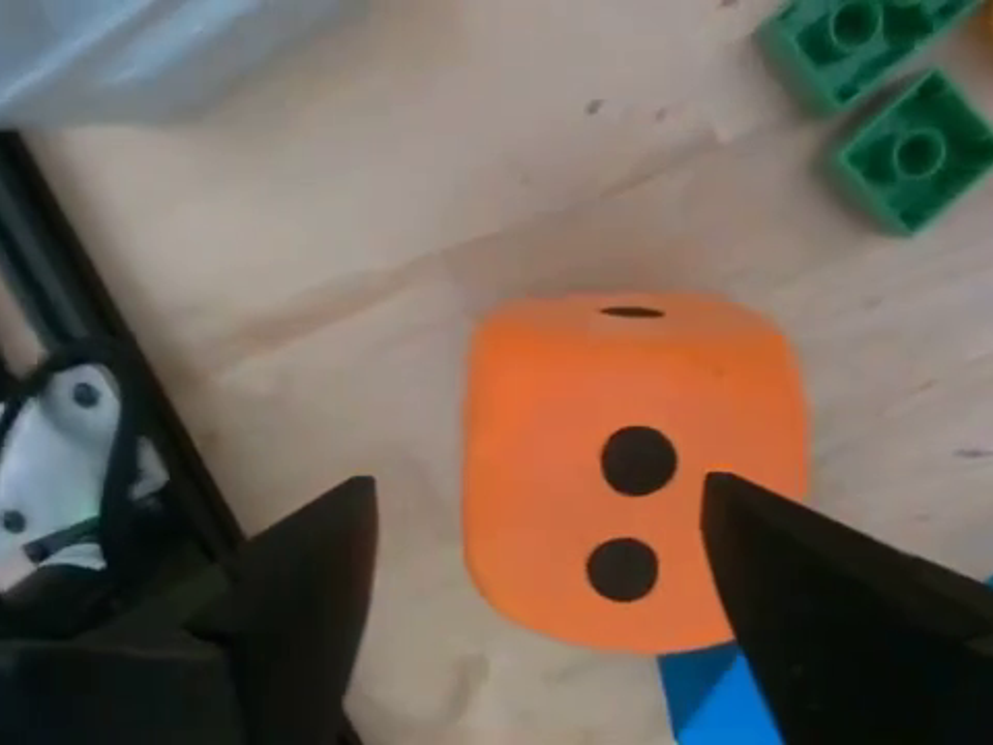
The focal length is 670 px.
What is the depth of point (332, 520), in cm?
8.7
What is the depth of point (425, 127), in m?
0.209
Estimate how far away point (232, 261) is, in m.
0.232
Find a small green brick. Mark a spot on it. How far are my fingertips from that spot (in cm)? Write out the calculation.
Where the fingertips would meet: at (535, 496), depth ≈ 11.0 cm
Small green brick: at (925, 152), depth ≈ 17.9 cm
Forward = object depth - fingertip depth = 17.9 - 11.0 = 6.9 cm
Right of the fingertips ≈ 11.2 cm
Down from the fingertips ≈ -8.0 cm
Straight-line distance = √(forward² + right² + down²) = √(6.9² + 11.2² + (-8.0)²) = 15.4 cm
